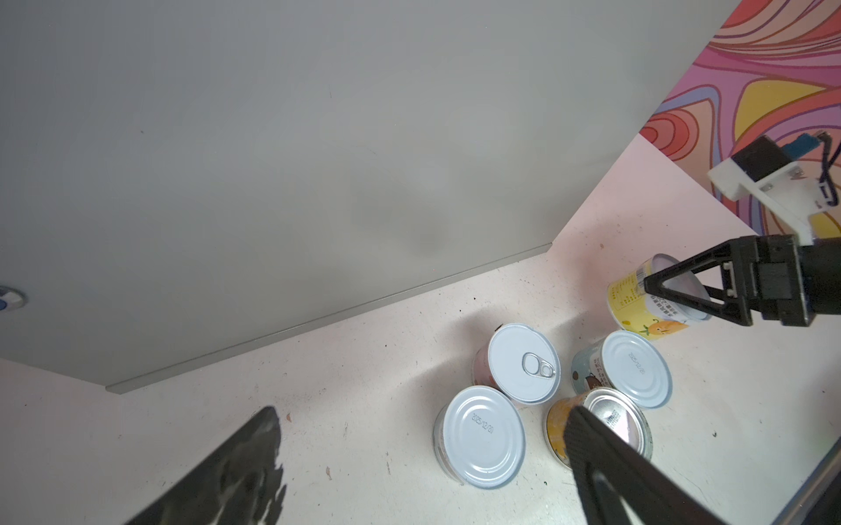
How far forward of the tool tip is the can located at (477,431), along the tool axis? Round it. To be level with the can located at (477,431), the gripper must still advance 4 inches.
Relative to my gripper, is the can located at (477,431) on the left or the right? To line up with the can located at (477,431), the gripper must shift right.
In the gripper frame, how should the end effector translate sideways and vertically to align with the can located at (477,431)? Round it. Aligning the claw with the can located at (477,431) in the end effector's frame takes 2 inches to the right and 6 inches down.
